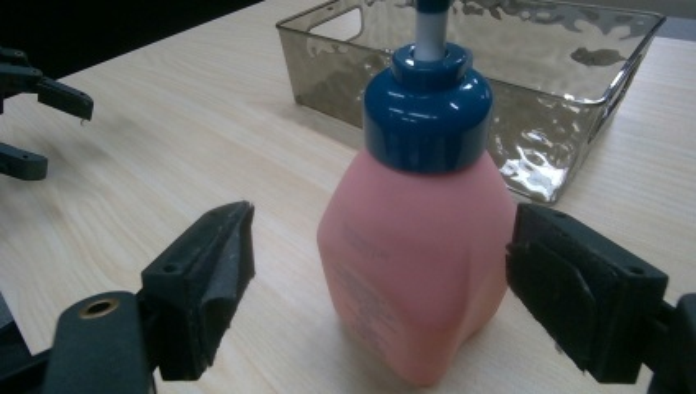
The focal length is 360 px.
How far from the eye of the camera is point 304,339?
18.8cm

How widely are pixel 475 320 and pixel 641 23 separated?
0.269 m

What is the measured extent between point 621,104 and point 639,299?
0.328 meters

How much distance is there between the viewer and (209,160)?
31.1 cm

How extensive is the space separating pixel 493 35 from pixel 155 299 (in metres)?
0.373

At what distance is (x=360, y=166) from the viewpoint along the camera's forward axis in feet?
0.386

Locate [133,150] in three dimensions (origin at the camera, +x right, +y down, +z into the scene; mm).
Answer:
(-201, -44, 335)

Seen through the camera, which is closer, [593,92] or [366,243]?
[366,243]

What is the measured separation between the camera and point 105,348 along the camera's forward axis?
0.169 ft

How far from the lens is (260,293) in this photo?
0.690ft

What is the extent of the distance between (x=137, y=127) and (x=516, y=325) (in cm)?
38.0

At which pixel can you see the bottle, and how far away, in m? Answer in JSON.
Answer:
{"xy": [414, 265], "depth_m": 0.113}

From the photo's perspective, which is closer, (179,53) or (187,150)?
(187,150)

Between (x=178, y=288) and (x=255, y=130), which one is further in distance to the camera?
(x=255, y=130)

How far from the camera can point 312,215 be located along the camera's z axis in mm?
251

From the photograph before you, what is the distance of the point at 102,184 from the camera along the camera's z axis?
0.301 m

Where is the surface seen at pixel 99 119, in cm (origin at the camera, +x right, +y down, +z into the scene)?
(-27.0, -8.5, 38.5)

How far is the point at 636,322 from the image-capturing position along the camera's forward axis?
0.212ft
